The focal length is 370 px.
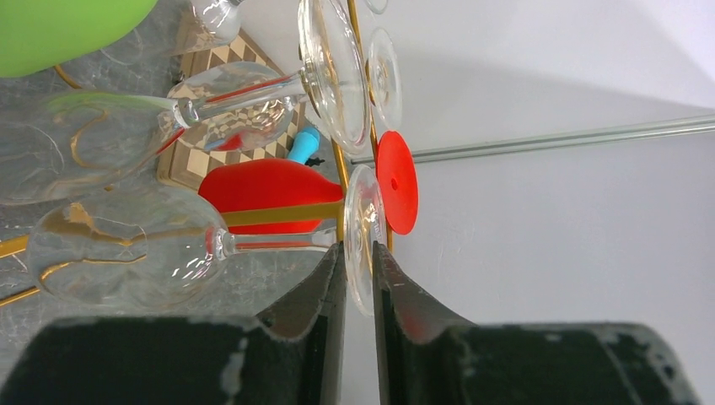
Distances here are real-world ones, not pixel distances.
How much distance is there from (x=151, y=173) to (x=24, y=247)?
178 mm

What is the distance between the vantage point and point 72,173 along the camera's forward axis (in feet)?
0.610

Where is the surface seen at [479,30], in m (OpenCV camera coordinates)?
(0.192, -0.288, 0.603)

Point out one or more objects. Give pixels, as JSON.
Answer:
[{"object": "clear wine glass", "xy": [364, 221]}]

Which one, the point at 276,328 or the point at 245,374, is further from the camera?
the point at 276,328

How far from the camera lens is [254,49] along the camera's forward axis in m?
0.620

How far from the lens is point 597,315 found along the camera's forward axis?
2.628 feet

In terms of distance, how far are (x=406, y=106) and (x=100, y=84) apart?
1.905ft

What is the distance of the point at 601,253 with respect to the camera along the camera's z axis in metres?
0.831

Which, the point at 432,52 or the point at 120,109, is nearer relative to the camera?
the point at 120,109

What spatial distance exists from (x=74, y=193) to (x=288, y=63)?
56.1 cm

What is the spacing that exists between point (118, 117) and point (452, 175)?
2.965 ft

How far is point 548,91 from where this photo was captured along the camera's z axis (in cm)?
75.6

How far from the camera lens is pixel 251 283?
2.017 feet

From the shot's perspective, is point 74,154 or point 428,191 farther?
point 428,191

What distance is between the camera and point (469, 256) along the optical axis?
0.930 meters

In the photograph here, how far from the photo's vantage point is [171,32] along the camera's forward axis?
49.3 cm

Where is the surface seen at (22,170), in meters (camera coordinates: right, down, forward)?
(-0.177, -0.018, 0.187)
